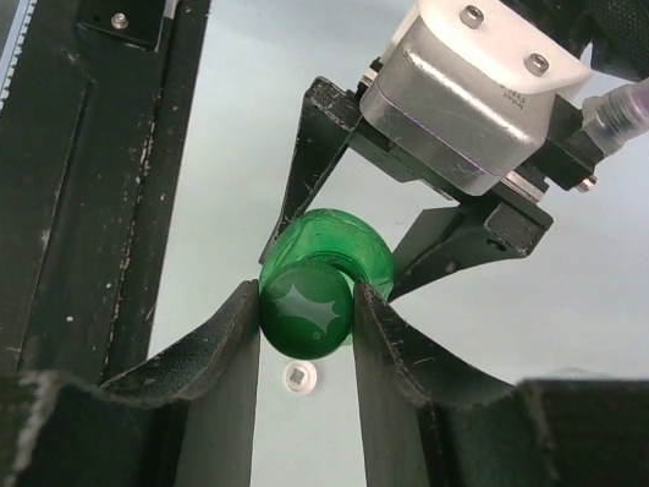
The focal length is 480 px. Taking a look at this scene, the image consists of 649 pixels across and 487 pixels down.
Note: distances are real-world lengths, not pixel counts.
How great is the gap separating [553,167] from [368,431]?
8.1 centimetres

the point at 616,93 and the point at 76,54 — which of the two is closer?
the point at 616,93

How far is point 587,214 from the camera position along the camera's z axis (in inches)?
26.00

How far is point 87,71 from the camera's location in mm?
420

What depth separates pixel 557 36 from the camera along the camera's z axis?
186mm

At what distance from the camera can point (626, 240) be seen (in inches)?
26.85

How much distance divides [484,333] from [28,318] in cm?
44.6

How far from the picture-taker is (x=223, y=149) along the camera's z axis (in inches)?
18.21

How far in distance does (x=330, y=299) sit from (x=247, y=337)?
0.116 feet

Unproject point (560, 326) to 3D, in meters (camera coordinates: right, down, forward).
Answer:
(0.288, 0.101, 0.589)

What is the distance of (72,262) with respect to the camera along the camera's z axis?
38.1 centimetres

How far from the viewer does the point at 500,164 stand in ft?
0.399

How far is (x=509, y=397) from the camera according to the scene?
0.135ft

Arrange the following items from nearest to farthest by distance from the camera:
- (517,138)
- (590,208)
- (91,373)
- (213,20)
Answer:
1. (517,138)
2. (91,373)
3. (213,20)
4. (590,208)

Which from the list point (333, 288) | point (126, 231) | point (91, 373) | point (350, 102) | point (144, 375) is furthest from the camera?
point (126, 231)

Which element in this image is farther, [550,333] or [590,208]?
[590,208]

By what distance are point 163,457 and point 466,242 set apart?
0.532 ft

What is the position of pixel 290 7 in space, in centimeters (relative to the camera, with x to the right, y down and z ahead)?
(-3.9, -26.8, 53.7)

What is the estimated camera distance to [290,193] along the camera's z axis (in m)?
0.224

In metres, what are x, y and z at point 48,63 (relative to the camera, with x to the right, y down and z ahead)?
(-0.243, -0.158, 0.407)

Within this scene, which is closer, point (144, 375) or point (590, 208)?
point (144, 375)

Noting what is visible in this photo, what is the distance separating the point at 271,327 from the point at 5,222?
1.073ft

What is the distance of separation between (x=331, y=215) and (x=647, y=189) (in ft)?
2.390
